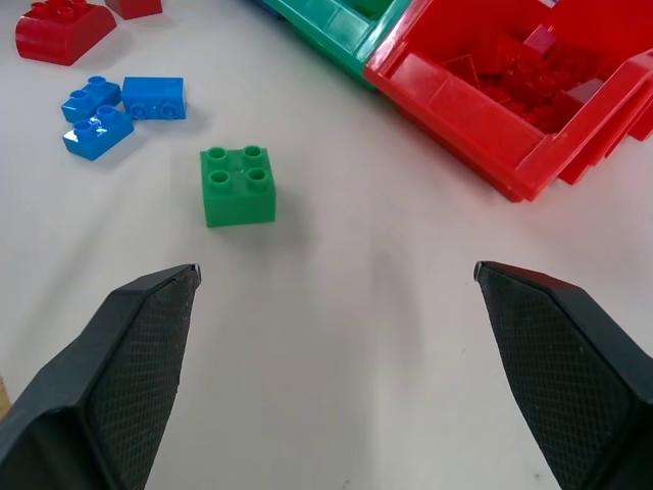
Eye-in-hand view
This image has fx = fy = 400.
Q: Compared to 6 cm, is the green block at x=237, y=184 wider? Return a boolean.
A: False
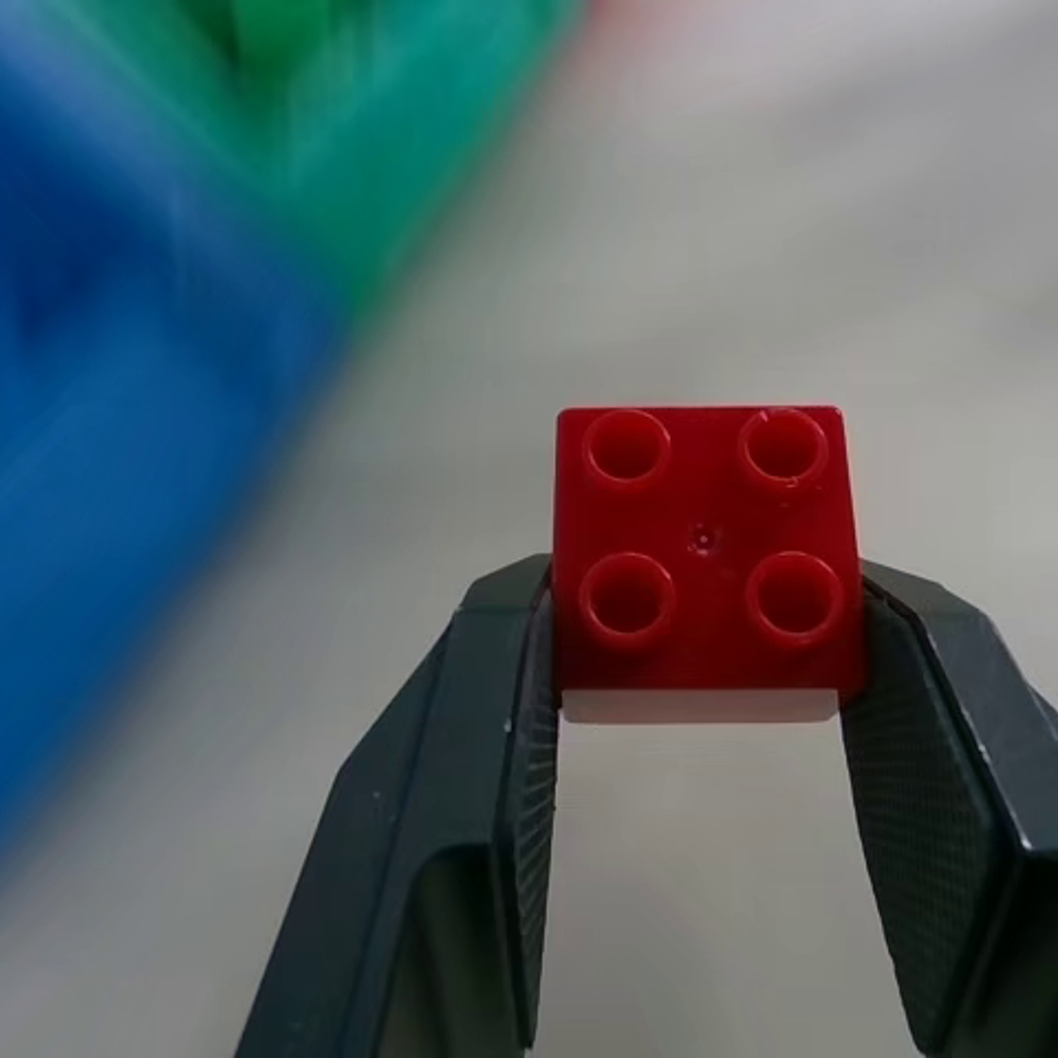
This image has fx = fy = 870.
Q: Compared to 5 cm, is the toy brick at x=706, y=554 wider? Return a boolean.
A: False
